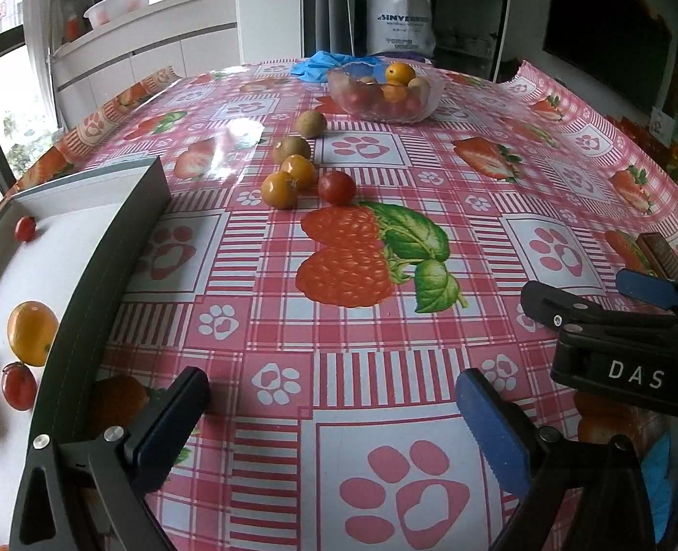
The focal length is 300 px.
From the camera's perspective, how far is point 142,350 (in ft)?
0.382

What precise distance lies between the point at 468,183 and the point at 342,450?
0.204 metres

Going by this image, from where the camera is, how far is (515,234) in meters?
0.174

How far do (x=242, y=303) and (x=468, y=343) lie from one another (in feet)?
0.351

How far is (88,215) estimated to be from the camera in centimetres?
17.8

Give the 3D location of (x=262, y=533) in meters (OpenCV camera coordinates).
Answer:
(-0.027, 0.090, 0.074)

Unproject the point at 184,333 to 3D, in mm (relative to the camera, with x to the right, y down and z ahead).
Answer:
(-71, 26, 124)

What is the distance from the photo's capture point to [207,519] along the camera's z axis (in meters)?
0.074

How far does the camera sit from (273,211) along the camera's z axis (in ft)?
0.590

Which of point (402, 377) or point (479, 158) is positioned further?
point (479, 158)

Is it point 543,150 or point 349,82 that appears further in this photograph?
point 543,150

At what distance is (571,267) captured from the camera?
15.6 cm

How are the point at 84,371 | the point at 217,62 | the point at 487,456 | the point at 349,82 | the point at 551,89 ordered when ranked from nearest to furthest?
the point at 487,456, the point at 84,371, the point at 349,82, the point at 551,89, the point at 217,62

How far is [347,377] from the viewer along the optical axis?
0.115m

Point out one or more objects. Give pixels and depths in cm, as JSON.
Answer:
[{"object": "pink checked cloth", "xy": [426, 263], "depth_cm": 15.4}, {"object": "grey tray", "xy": [101, 288], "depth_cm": 11.4}]

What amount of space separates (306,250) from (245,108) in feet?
0.864

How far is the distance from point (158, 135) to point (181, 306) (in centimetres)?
26.6

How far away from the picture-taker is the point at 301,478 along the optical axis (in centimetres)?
8.9
